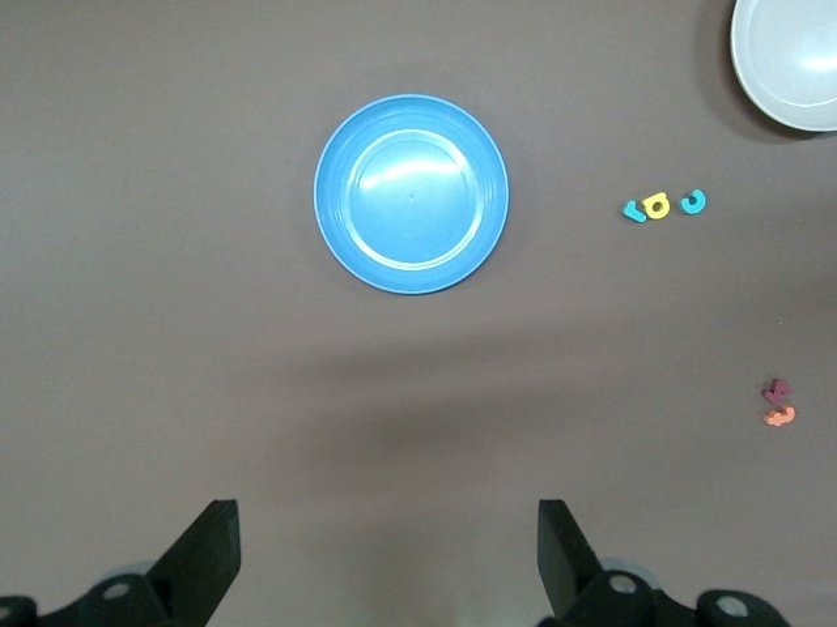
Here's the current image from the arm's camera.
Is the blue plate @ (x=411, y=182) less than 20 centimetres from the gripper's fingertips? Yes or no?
no

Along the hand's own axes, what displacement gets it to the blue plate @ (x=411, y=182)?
left 0.2 centimetres, up 17.3 centimetres, forward 38.2 centimetres

